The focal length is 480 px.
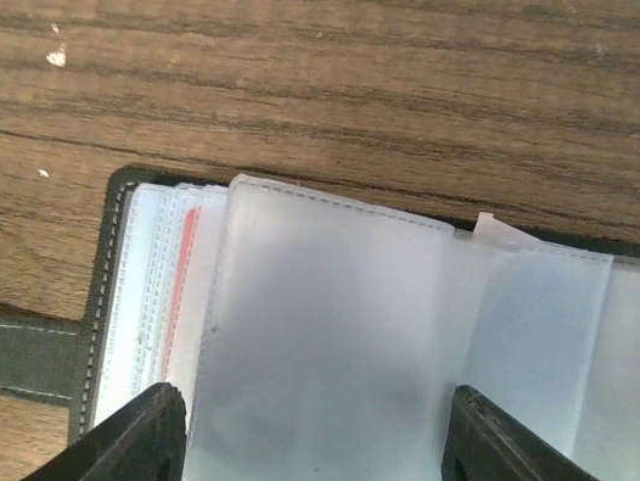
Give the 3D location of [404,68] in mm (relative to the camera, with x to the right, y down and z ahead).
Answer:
(21, -42, 117)

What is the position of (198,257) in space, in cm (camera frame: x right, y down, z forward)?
(-2.7, 0.4, 10.5)

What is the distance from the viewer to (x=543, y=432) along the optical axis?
0.109m

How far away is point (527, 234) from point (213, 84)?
3.36 inches

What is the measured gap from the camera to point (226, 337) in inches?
3.85

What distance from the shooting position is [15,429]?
122mm

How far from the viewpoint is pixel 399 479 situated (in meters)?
0.099

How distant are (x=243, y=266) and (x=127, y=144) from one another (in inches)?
1.99

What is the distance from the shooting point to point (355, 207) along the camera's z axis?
3.85 inches

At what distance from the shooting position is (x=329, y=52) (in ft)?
0.386

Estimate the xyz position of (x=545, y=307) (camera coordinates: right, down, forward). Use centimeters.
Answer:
(5.0, 1.5, 10.6)

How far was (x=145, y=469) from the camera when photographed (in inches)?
3.08

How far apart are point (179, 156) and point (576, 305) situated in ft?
0.331

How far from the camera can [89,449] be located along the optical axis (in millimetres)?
64

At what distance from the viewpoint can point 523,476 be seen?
0.065 meters

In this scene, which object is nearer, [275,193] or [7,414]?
[275,193]

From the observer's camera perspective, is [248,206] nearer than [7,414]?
Yes

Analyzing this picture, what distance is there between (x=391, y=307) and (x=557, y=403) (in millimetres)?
47

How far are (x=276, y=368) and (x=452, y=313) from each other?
39mm

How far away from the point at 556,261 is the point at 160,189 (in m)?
0.092
